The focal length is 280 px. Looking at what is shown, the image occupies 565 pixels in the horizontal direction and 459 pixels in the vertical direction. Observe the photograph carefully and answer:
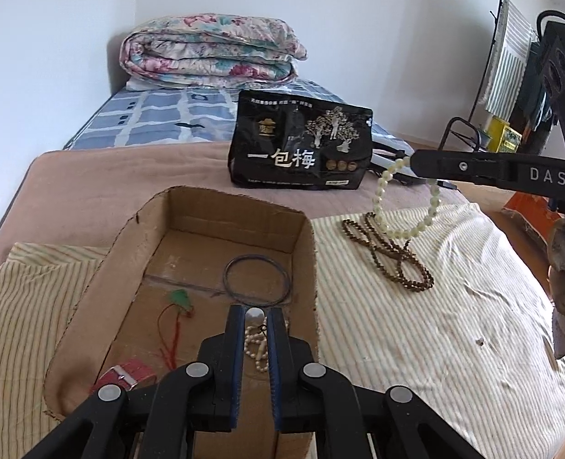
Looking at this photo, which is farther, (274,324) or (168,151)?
(168,151)

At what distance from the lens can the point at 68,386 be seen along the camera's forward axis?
0.131m

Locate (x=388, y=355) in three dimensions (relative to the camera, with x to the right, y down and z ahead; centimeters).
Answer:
(11.1, 12.5, 25.4)

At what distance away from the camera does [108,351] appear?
0.626ft

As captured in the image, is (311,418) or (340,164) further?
(340,164)

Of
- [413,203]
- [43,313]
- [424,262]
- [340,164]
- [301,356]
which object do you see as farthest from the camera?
[413,203]

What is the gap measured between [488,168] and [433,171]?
4.4 centimetres

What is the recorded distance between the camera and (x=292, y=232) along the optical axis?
1.037ft

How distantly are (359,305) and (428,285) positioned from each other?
115 millimetres

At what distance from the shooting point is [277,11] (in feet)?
3.997

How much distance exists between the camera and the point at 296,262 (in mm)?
301

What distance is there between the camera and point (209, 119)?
2.222 ft

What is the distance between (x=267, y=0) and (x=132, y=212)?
148.0 cm

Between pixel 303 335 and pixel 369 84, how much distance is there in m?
1.884

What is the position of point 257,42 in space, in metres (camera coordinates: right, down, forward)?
(-0.078, -0.719, 0.912)

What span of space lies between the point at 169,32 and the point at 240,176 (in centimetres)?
79.3

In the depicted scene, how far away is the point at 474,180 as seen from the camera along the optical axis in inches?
5.56

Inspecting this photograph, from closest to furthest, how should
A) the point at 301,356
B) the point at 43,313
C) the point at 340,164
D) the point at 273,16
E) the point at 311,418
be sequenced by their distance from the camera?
the point at 311,418, the point at 301,356, the point at 43,313, the point at 340,164, the point at 273,16

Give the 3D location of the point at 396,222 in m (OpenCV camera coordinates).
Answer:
(0.187, -0.013, 0.441)

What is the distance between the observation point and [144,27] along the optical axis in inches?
28.97

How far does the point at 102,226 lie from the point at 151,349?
7.55 inches

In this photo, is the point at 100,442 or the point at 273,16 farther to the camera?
the point at 273,16

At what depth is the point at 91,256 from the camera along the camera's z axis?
0.868 ft
